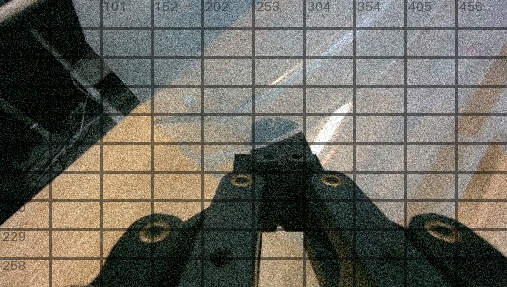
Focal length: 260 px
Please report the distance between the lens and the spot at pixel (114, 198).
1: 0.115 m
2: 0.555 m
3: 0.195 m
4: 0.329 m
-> 4
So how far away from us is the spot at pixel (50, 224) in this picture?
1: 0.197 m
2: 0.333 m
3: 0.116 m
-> 2
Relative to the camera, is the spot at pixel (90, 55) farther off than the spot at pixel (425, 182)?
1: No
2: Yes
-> 2
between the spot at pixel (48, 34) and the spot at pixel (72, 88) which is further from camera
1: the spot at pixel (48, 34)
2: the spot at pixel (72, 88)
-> 2
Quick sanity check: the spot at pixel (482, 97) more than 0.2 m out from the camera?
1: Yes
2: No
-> 1
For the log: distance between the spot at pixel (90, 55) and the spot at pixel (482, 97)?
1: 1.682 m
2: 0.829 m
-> 1
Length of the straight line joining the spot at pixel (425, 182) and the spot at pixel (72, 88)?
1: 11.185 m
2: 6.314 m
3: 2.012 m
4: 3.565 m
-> 3
